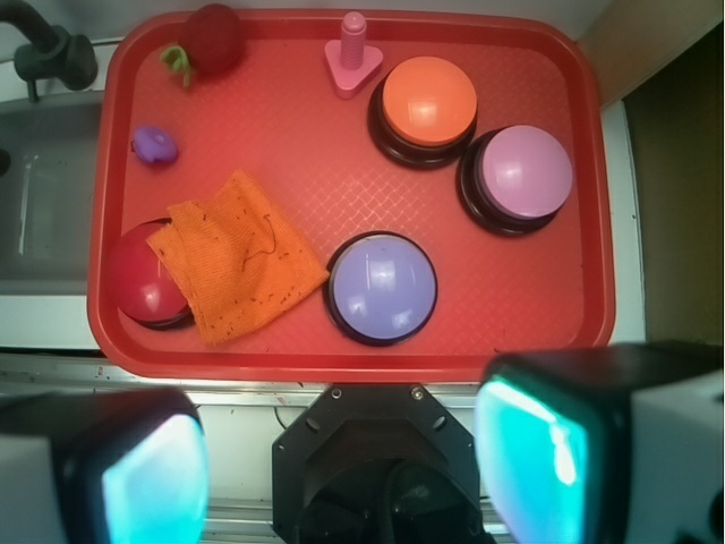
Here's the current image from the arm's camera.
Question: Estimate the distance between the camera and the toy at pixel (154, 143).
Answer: 27.8 centimeters.

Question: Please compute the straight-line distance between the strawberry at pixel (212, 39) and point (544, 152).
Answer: 26.4 centimeters.

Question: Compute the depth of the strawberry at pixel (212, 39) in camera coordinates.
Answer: 27.6 centimeters.

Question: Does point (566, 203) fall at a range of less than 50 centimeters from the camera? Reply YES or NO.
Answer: YES.

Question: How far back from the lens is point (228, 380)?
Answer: 28.2 centimeters.

